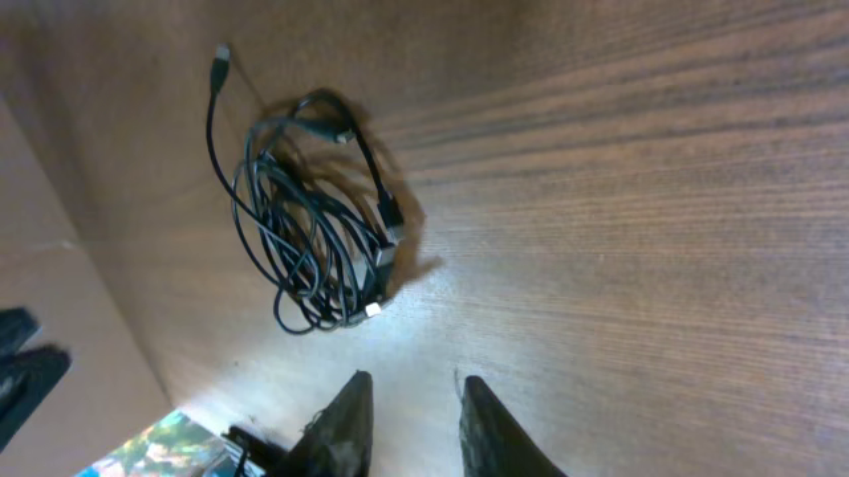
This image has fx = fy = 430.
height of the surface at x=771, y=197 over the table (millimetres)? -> Its height is 0 mm.
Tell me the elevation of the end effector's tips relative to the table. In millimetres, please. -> I'd estimate 110 mm.
